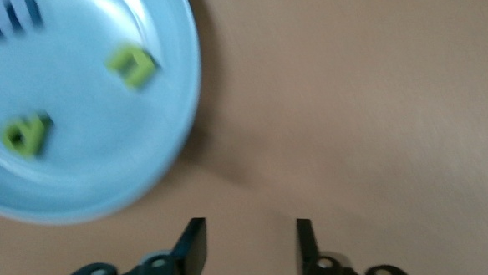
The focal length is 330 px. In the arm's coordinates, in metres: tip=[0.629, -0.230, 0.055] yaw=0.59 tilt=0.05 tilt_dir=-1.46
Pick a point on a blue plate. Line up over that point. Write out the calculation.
Blue plate: at (179, 47)
Going straight down, the gripper lands at: (256, 206)
Offset right in the picture ≈ -0.043 m
Offset up in the picture ≈ 0.105 m
Picture right, in the arm's axes = (cos(yaw), sin(yaw)) = (cos(0.59), sin(0.59)) = (0.831, 0.556)
Picture up, in the arm's axes = (-sin(yaw), cos(yaw)) = (-0.556, 0.831)
Move = offset right · picture right + offset up · picture up = -0.043 · (0.831, 0.556) + 0.105 · (-0.556, 0.831) = (-0.094, 0.063) m
Target = tip + move = (0.629, -0.230) + (-0.094, 0.063) = (0.535, -0.167) m
Distance to move = √((-0.094)² + 0.063²) = 0.113 m
Lined up before the move (within 0.02 m)? 0.113 ≥ 0.02, so no
